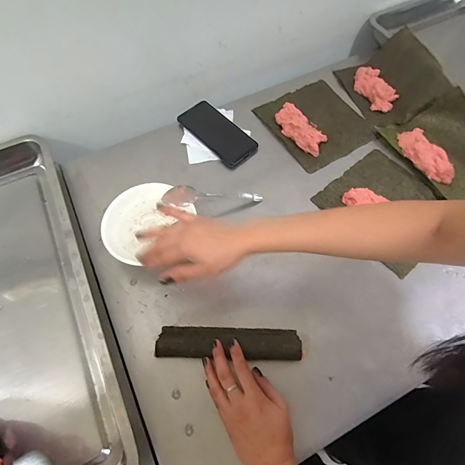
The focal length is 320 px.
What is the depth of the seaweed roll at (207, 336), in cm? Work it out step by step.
Opposite edges: (155, 341), (301, 346)
True size across the view ~ 20.5 cm
Size in the image = sqrt((301 - 155)**2 + (346 - 341)**2) = 146 px
Depth = focal length * true size / size in the image = 320 * 20.5 / 146 = 44.9 cm
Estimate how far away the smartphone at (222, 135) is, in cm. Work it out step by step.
Opposite edges: (190, 108), (248, 159)
True size across the view ~ 15.3 cm
Size in the image = sqrt((248 - 190)**2 + (159 - 108)**2) = 77 px
Depth = focal length * true size / size in the image = 320 * 15.3 / 77 = 63.6 cm
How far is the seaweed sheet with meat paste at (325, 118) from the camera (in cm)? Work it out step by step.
Opposite edges: (252, 109), (373, 137)
True size across the view ~ 24.7 cm
Size in the image = sqrt((373 - 252)**2 + (137 - 109)**2) = 124 px
Depth = focal length * true size / size in the image = 320 * 24.7 / 124 = 63.7 cm
